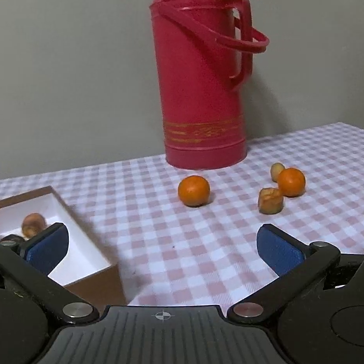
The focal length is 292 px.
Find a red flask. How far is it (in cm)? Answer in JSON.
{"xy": [200, 74], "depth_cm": 43.8}
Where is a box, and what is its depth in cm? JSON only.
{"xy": [101, 272], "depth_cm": 19.6}
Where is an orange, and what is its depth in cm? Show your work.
Location: (193, 191)
Opposite edges: (191, 175), (196, 207)
Apparent size = √((196 − 191)² + (207 − 175)²) = 32 px
Real size ≈ 4.1 cm
Depth = focal length × real size ÷ apparent size = 292 × 4.1 ÷ 32 = 37.4 cm
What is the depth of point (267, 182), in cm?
40.5
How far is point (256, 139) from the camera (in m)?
0.603
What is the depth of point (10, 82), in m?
0.532
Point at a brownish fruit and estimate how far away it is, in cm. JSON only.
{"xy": [33, 224], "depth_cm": 31.2}
